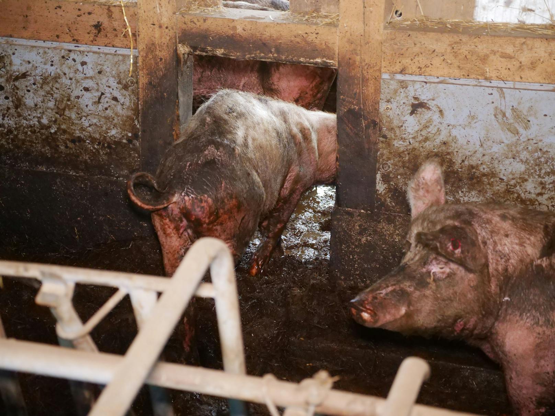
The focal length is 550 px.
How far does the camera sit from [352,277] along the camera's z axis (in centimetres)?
448

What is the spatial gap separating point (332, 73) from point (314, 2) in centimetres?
151

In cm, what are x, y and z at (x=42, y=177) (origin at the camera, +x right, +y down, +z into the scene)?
(-201, -26, 473)

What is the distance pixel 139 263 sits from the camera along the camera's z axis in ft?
14.9

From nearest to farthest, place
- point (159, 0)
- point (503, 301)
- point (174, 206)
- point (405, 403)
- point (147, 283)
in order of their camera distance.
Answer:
1. point (405, 403)
2. point (147, 283)
3. point (503, 301)
4. point (174, 206)
5. point (159, 0)

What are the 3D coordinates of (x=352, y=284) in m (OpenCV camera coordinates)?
(0.61, 0.62, 4.46)

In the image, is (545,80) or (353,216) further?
(353,216)

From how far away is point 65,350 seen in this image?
108cm

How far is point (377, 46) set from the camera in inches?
146

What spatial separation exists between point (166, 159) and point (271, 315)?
1335 mm

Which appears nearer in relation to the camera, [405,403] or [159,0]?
[405,403]

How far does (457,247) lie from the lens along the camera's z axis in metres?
2.63

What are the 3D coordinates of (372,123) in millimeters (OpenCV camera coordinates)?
(678, -604, 3951)

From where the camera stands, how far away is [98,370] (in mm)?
1040

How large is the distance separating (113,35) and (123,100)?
1.62ft

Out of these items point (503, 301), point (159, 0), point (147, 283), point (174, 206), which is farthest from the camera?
point (159, 0)

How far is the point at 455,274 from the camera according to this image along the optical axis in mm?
2688

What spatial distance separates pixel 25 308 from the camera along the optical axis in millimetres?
3785

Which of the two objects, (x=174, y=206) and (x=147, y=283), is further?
(x=174, y=206)

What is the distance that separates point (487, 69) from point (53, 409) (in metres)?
3.29

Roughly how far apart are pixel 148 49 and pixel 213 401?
2.54 m

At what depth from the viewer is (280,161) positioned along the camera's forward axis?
178 inches

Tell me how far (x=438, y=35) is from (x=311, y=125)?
187 centimetres
